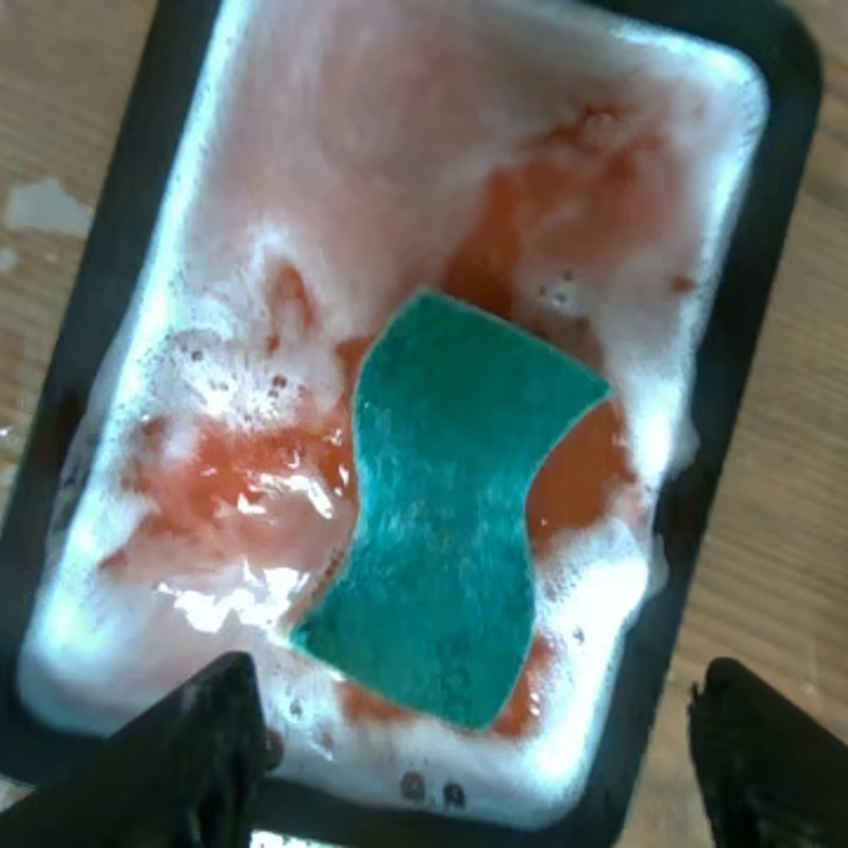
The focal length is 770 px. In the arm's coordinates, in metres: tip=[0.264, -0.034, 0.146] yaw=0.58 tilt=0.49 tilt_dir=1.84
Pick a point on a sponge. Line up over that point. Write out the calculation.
Sponge: at (436, 531)
Going straight down, the gripper lands at: (404, 546)
Gap right in the picture ≈ 0.009 m
Gap up in the picture ≈ 0.005 m
Picture right, in the arm's axes = (cos(yaw), sin(yaw)) = (cos(0.58), sin(0.58)) = (0.836, 0.548)
Picture up, in the arm's axes = (-sin(yaw), cos(yaw)) = (-0.548, 0.836)
Move = gap right · picture right + gap up · picture up = 0.009 · (0.836, 0.548) + 0.005 · (-0.548, 0.836) = (0.005, 0.009) m
New position = tip + move = (0.264, -0.034) + (0.005, 0.009) = (0.269, -0.025) m
Length of the move = √(0.005² + 0.009²) = 0.010 m
Lined up to begin with (within 0.02 m)? 0.010 < 0.02, so yes
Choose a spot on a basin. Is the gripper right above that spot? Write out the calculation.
Basin: at (97, 354)
Going straight down, the gripper lands at: (404, 546)
Gap right in the picture ≈ -0.089 m
Gap up in the picture ≈ 0.054 m
Picture right, in the arm's axes = (cos(yaw), sin(yaw)) = (cos(0.58), sin(0.58)) = (0.836, 0.548)
Picture up, in the arm's axes = (-sin(yaw), cos(yaw)) = (-0.548, 0.836)
Move = gap right · picture right + gap up · picture up = -0.089 · (0.836, 0.548) + 0.054 · (-0.548, 0.836) = (-0.104, -0.004) m
New position = tip + move = (0.264, -0.034) + (-0.104, -0.004) = (0.160, -0.038) m
Length of the move = √((-0.104)² + (-0.004)²) = 0.104 m
Lined up (within 0.02 m)? 0.104 ≥ 0.02, so no
